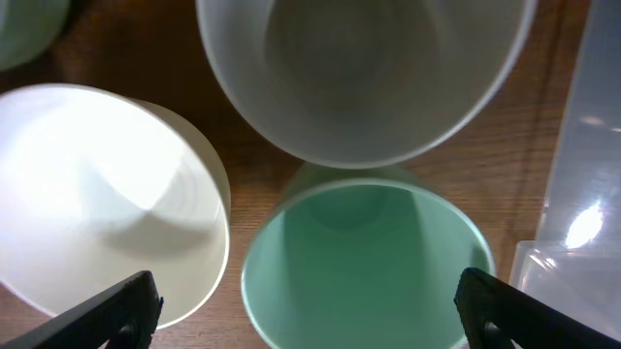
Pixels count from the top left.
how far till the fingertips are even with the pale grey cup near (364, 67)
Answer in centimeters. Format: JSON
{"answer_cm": 9.1}
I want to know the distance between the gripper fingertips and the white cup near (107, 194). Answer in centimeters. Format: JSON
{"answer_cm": 14.5}
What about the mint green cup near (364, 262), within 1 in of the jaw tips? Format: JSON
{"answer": false}
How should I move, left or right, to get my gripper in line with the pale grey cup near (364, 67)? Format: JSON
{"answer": "right"}
